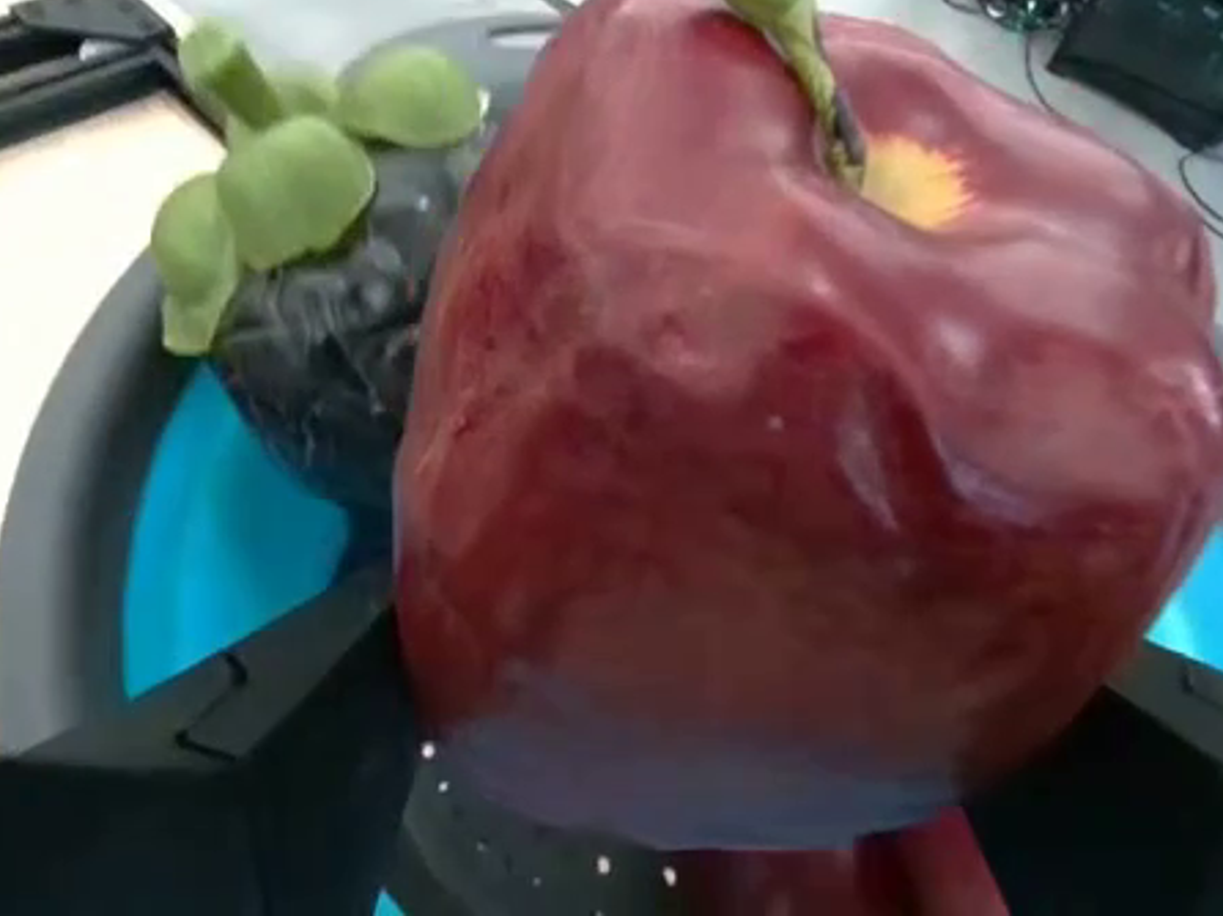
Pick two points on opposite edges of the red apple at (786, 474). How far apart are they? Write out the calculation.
Physical size ≈ 7.6 cm
Edge pixels: (614, 832), (977, 81)
Apparent size = sqrt((977 - 614)^2 + (832 - 81)^2) = 834 px
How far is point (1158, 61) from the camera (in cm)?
217.7
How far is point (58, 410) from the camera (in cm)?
12.2
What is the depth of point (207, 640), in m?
0.131
